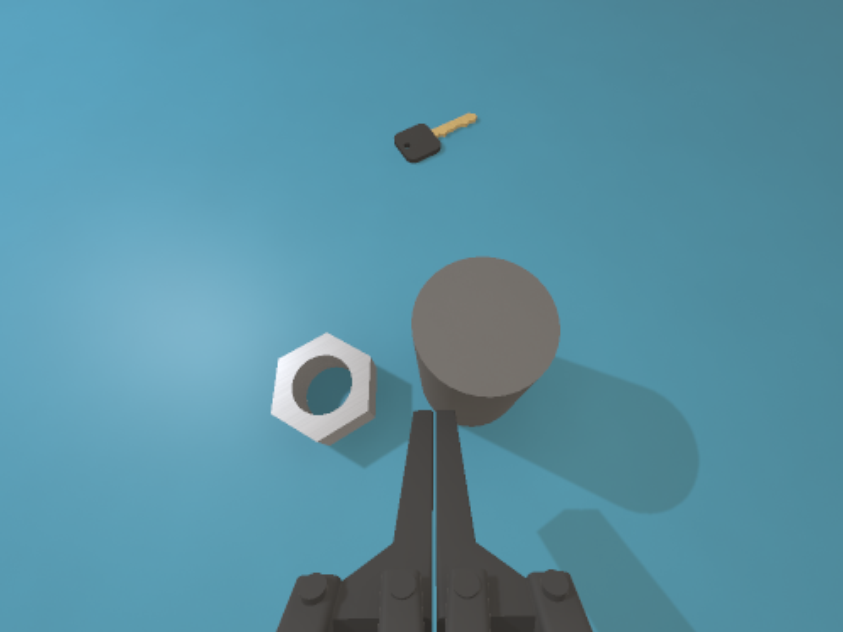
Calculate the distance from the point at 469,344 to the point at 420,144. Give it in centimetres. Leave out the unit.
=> 16
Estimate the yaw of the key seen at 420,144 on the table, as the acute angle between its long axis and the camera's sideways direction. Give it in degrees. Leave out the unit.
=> 30
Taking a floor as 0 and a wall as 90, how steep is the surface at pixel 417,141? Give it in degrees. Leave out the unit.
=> 1
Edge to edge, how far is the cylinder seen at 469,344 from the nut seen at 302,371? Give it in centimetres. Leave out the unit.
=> 2
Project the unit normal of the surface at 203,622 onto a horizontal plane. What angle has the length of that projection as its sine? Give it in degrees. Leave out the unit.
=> 0
